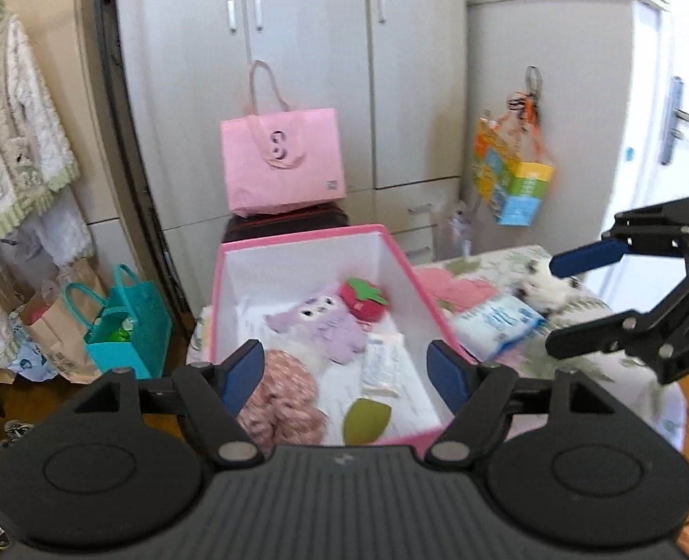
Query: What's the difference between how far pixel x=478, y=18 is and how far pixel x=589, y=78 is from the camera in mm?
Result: 316
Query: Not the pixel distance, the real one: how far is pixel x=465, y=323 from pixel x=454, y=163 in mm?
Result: 944
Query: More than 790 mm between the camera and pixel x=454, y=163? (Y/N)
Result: Y.
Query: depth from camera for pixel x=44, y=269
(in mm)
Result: 1012
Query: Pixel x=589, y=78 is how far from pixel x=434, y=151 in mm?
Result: 633
